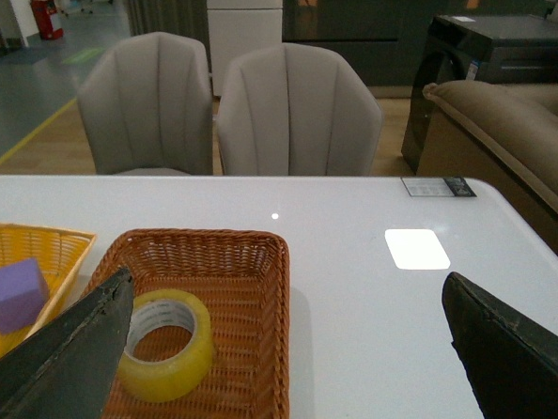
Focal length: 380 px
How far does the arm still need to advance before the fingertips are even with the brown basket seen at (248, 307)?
27.6 cm ahead.

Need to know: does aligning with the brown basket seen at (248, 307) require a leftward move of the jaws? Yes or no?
yes

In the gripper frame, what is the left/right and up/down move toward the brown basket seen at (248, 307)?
It's 2.1 cm to the left and 29.9 cm down in the gripper's frame.

